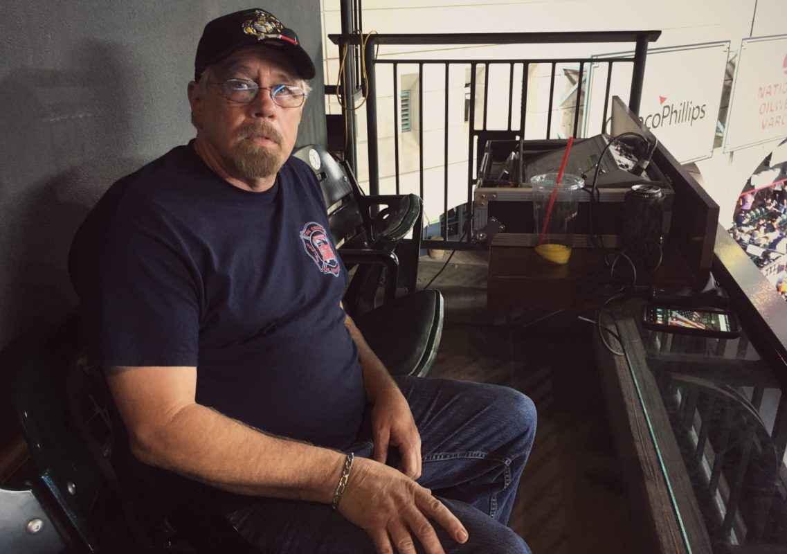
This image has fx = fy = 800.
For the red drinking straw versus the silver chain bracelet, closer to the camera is the silver chain bracelet.
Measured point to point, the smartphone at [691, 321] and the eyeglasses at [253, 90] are 0.80 metres apart.
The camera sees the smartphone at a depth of 1.33 metres.
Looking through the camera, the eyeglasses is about 1.10 metres away.
